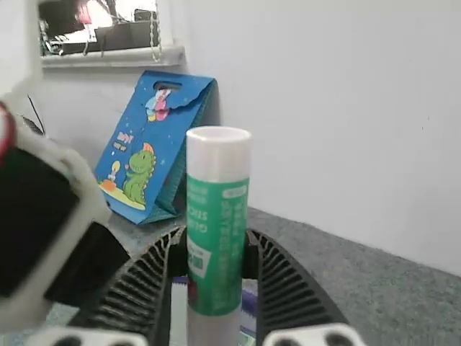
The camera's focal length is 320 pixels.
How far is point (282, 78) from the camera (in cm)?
46.2
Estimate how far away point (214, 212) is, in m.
0.105
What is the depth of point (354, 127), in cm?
41.4
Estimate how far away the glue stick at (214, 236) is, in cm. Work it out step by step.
Actual size ≈ 2.0 cm
Opposite edges: (187, 236), (244, 236)
Apparent size = 244 − 187 = 57 px
Depth = focal length × actual size ÷ apparent size = 320 × 2.0 ÷ 57 = 11.2 cm
